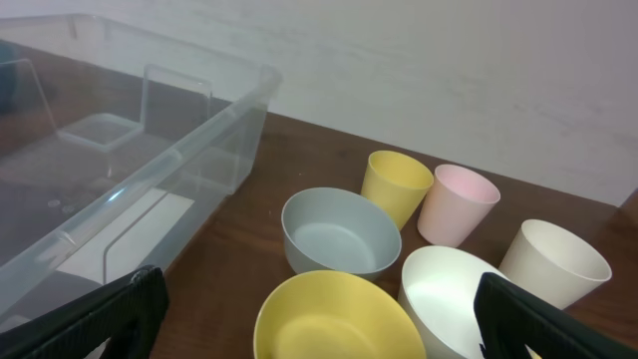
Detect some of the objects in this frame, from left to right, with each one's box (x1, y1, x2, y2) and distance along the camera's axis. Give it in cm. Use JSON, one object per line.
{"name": "clear plastic bin", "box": [0, 15, 281, 331], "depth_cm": 41.3}
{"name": "yellow bowl", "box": [253, 270, 426, 359], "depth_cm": 27.1}
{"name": "gray bowl", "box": [282, 187, 402, 280], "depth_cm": 36.9}
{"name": "yellow cup", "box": [361, 151, 434, 229], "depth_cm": 40.1}
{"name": "white bowl", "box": [399, 245, 504, 359], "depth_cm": 32.7}
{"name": "pink cup", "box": [418, 165, 500, 247], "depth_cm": 34.6}
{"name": "white cup", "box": [499, 219, 612, 309], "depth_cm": 28.1}

